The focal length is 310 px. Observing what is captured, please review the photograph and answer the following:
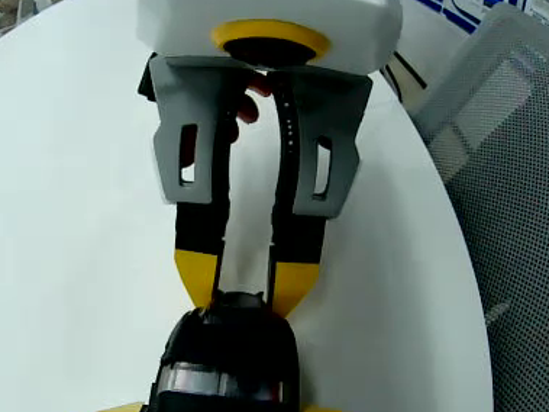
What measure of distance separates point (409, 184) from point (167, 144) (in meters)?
0.202

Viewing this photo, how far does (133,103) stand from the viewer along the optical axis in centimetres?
30.3

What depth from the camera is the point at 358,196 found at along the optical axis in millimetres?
231

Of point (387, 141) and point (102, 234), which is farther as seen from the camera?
point (387, 141)

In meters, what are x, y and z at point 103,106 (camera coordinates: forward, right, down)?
(0.302, -0.189, -0.122)

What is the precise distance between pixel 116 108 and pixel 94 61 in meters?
0.197

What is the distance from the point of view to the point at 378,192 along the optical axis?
0.237 m

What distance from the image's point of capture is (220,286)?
0.178 m

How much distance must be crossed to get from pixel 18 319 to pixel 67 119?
0.241 meters

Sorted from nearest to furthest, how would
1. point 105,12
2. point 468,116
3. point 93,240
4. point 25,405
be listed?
point 25,405 → point 93,240 → point 468,116 → point 105,12

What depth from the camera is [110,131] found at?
0.271 metres

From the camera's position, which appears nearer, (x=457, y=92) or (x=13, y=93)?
(x=457, y=92)

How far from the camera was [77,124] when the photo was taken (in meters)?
0.282

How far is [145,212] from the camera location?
209mm

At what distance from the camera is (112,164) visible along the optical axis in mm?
240

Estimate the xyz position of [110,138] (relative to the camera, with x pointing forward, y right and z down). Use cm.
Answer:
(26.3, -15.5, -7.1)

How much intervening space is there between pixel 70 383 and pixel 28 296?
75mm

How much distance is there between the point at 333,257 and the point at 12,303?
0.759 ft

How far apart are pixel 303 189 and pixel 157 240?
0.117m

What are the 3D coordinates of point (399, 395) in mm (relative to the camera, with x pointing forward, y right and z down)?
(142, 76, 103)

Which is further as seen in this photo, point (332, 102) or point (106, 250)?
point (106, 250)

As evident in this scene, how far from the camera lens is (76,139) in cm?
26.4

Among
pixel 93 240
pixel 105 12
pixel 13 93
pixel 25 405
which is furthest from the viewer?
pixel 105 12
